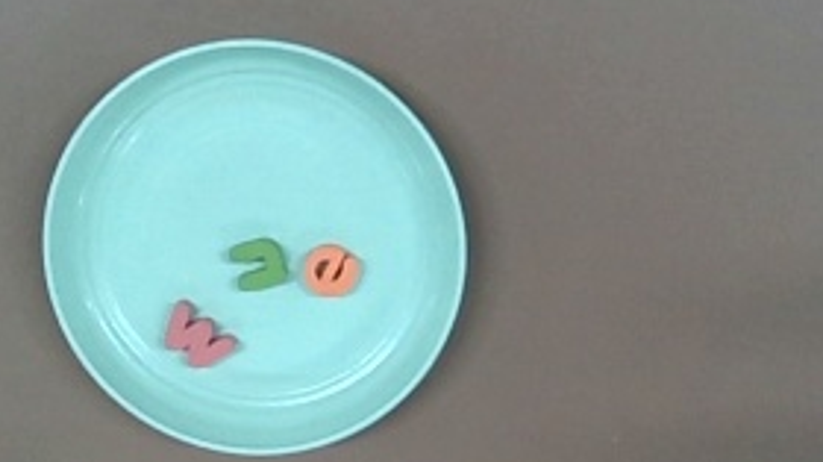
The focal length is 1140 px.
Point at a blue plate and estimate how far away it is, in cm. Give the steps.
Pixel: (227, 145)
Opposite edges: (53, 180), (455, 314)
Size in the image = √((455 − 53)² + (314 − 180)²) = 424 px
Real size ≈ 19.8 cm
Distance = focal length × real size ÷ size in the image = 1140 × 19.8 ÷ 424 = 53.2 cm
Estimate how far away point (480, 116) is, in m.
0.542
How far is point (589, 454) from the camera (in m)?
0.578
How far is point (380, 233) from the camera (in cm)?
55.0
